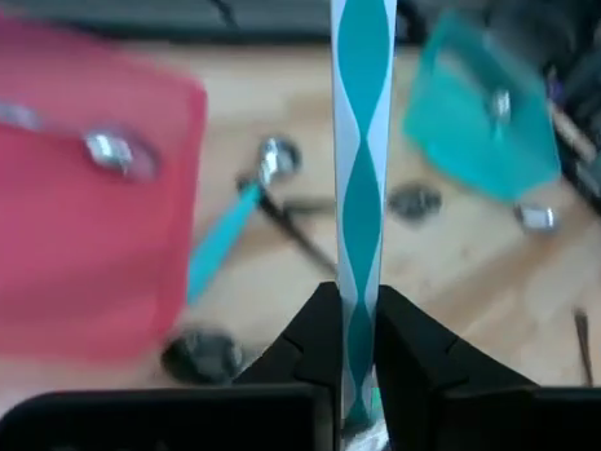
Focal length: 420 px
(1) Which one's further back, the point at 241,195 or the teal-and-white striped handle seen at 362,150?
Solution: the point at 241,195
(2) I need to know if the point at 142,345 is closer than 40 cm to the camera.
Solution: yes
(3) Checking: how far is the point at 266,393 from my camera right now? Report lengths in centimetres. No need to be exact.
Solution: 4 cm
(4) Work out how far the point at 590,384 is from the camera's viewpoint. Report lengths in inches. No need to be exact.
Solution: 15 in
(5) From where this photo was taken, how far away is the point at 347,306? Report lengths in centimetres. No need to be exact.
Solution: 9 cm
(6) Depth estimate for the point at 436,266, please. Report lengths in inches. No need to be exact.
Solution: 15 in
